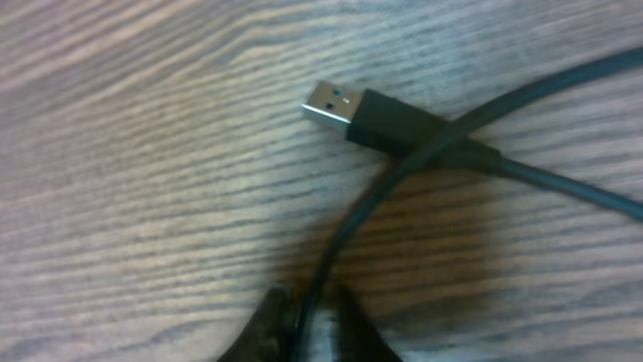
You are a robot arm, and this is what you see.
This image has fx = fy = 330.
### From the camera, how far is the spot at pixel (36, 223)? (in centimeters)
Roughly 12.4 centimetres.

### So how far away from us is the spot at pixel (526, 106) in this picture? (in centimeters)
Roughly 8.3 centimetres.

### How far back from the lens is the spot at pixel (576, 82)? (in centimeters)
Roughly 8.0 centimetres.

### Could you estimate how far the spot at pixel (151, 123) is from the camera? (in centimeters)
Roughly 10.8 centimetres.

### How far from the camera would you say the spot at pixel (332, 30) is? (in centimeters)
Roughly 9.2 centimetres.

